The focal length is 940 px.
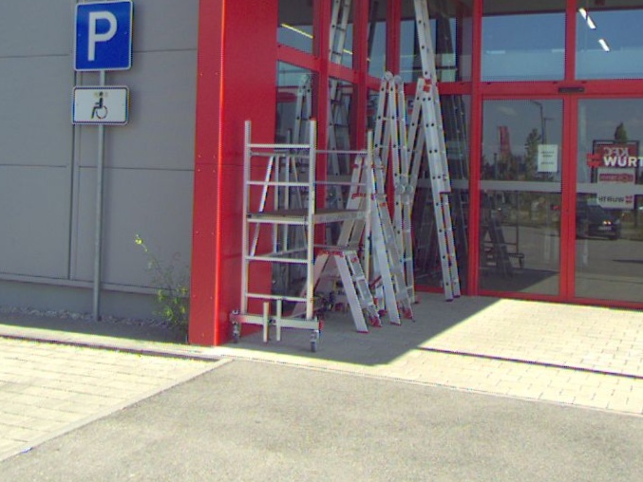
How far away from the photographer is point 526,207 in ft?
43.5

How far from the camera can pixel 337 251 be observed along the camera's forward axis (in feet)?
28.4

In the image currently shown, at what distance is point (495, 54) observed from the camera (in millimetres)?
11049

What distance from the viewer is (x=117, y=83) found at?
8.07m

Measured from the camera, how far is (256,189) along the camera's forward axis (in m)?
8.02

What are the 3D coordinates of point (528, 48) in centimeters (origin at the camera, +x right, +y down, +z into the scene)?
(236, -214, 1097)

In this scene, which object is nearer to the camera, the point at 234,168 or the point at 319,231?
the point at 234,168

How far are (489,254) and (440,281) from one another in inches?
38.1

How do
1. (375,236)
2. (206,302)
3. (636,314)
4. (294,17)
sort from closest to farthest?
(206,302), (375,236), (636,314), (294,17)

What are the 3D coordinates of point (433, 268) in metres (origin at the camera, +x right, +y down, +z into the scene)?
(1.25, 0.29, 10.91)

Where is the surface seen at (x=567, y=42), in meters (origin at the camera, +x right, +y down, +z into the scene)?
(2.73, -2.16, 10.72)

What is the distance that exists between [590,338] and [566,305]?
1.87 m

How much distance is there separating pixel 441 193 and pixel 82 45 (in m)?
4.69

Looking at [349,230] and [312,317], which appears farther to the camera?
[349,230]

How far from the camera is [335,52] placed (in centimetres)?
1122

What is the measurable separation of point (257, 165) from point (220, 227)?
94cm

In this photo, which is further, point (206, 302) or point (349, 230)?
point (349, 230)

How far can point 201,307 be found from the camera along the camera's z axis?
722 centimetres

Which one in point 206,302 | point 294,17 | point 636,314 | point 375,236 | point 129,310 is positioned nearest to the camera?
point 206,302

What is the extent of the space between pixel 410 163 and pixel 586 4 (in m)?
5.70

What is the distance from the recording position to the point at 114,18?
8.04 meters

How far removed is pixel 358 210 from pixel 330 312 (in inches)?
37.1

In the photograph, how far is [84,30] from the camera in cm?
814
